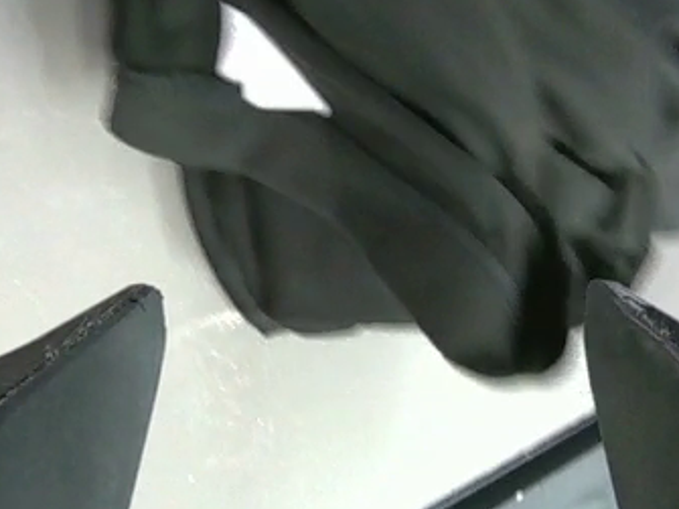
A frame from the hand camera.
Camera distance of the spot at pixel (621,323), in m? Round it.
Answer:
0.13 m.
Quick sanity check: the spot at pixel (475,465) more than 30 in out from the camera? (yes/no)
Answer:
No.
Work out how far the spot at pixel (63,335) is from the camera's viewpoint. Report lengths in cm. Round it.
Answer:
12 cm.
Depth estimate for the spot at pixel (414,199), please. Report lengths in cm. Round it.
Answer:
18 cm.
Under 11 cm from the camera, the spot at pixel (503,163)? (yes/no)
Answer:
No.
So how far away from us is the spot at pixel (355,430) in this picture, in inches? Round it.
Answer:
14 in.
